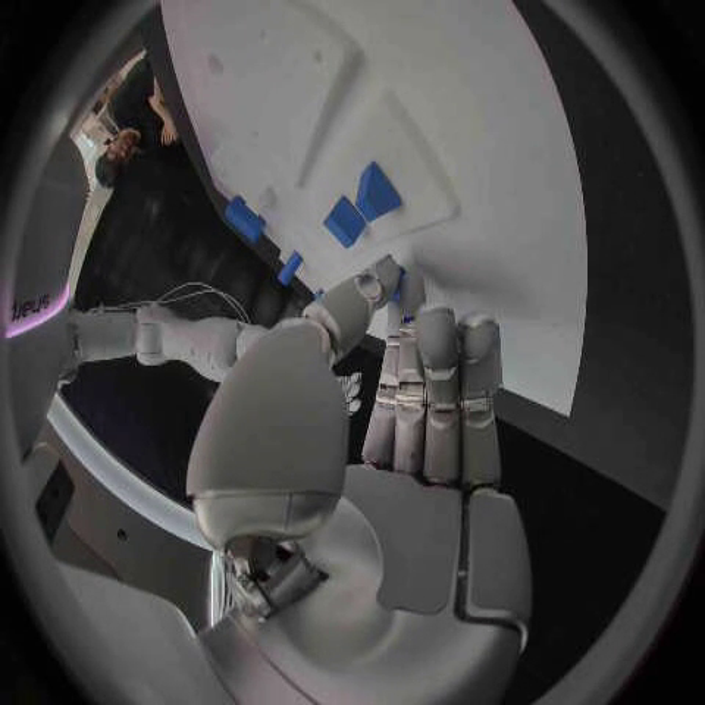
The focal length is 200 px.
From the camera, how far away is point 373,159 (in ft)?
0.24

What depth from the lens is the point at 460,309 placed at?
130 mm

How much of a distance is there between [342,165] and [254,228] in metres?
0.21

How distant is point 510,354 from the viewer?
12.3cm

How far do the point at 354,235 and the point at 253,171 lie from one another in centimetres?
12.5

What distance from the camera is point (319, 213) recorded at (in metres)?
0.14

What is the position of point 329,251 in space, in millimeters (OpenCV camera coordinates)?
(-26, -82, 194)

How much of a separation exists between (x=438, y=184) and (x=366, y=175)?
0.101 ft

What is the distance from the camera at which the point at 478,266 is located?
0.09m

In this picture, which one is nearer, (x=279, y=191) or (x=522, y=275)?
(x=522, y=275)

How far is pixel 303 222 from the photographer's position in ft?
0.58

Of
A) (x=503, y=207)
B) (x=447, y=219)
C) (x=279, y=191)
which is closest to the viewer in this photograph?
(x=503, y=207)

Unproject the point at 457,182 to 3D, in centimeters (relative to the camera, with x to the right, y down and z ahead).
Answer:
(4.3, -5.7, 6.5)

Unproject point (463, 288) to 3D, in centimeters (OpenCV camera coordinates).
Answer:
(6.9, -3.2, 11.3)

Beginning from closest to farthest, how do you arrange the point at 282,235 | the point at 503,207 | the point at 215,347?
the point at 503,207 → the point at 282,235 → the point at 215,347

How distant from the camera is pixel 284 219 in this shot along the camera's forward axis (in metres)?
0.20

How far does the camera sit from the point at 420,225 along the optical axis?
0.293 feet

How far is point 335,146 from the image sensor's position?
0.08 metres

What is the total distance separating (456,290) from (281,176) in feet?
0.49

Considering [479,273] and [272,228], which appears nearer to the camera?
[479,273]

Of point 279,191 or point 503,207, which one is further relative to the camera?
point 279,191

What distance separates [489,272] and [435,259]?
0.03 meters

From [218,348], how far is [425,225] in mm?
418
